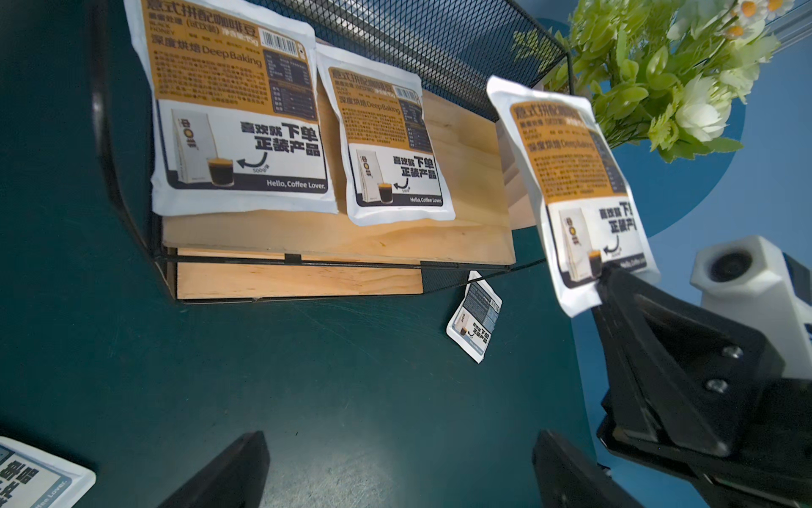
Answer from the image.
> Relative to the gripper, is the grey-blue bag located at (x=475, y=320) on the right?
yes
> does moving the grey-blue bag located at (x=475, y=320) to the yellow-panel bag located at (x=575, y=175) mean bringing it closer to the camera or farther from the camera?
closer
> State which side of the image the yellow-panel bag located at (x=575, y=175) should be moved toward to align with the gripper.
left
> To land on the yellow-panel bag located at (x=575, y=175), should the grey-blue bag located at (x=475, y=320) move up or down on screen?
up
